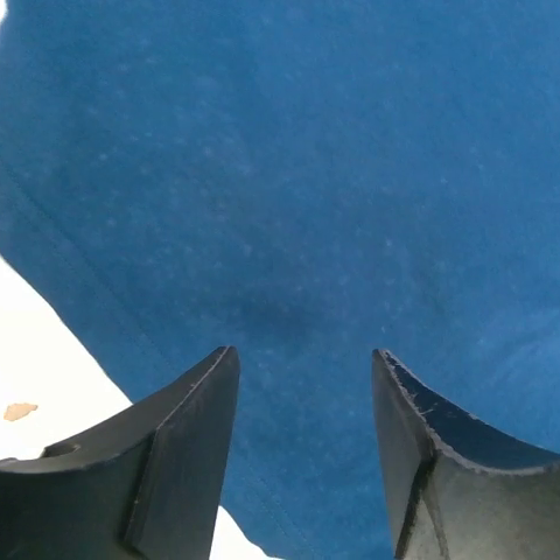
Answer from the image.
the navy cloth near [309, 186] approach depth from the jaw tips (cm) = 8.3
